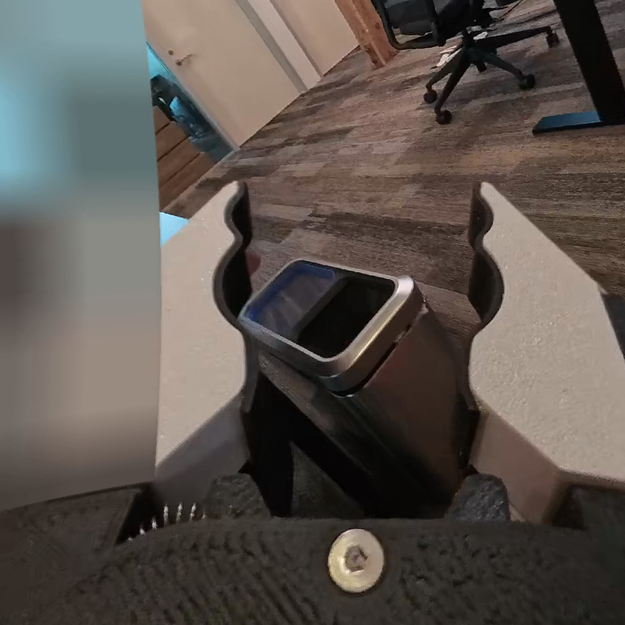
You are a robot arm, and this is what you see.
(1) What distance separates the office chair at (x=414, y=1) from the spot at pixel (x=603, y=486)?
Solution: 215.1 centimetres
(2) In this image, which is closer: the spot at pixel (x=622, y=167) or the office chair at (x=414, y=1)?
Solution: the spot at pixel (x=622, y=167)
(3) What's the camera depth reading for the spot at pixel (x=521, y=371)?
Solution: 7.5 centimetres
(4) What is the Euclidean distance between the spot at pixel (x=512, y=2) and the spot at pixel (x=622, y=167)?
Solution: 226.8 centimetres
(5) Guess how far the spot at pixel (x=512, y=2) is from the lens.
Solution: 269.0 centimetres
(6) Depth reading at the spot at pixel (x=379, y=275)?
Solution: 82.4 centimetres
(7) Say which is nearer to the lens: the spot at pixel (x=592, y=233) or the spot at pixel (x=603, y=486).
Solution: the spot at pixel (x=603, y=486)
